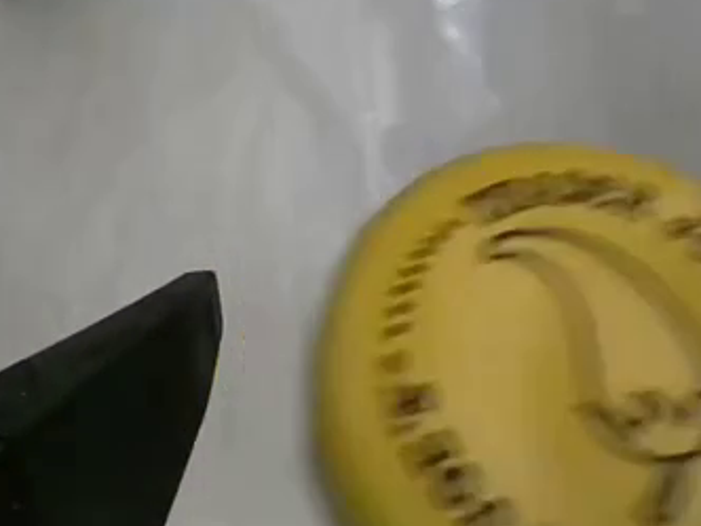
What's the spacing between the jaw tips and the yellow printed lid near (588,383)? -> 1.9 in
